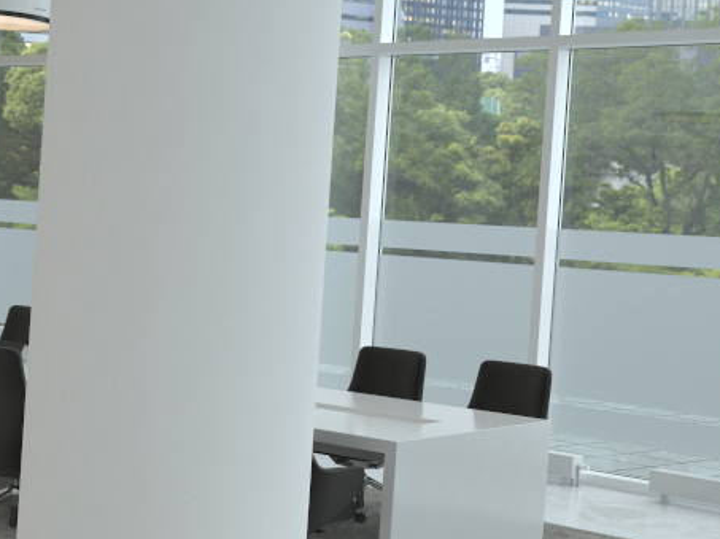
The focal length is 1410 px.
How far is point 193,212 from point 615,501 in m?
7.09

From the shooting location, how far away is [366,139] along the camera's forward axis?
11.3 meters

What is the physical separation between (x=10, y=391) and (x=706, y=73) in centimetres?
541

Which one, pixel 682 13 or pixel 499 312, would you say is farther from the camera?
pixel 499 312

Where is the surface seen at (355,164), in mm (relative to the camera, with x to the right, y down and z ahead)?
(-42, -859, 11546)

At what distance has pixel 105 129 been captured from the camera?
2.90 meters

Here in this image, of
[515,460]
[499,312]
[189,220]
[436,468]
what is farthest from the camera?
[499,312]

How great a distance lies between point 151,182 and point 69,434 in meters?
0.56

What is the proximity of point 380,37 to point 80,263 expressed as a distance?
336 inches

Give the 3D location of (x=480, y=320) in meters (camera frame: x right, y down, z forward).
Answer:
(0.92, 0.39, 10.83)

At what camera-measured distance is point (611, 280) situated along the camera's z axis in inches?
401

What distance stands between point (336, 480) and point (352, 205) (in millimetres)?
5712

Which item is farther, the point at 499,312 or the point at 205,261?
the point at 499,312

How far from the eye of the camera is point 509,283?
1069 cm

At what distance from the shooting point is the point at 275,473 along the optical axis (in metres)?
3.00

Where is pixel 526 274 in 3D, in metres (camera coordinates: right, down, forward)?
(1.24, 0.04, 10.61)

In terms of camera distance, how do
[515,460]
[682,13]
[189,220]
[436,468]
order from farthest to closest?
[682,13] > [515,460] > [436,468] > [189,220]

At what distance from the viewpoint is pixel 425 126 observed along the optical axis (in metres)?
11.2

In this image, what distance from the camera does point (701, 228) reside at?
9799 millimetres

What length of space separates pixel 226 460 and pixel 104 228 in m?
0.54

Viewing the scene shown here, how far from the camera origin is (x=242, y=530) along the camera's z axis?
295cm

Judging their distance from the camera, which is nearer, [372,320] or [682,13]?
[682,13]

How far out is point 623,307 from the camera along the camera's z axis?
10130mm
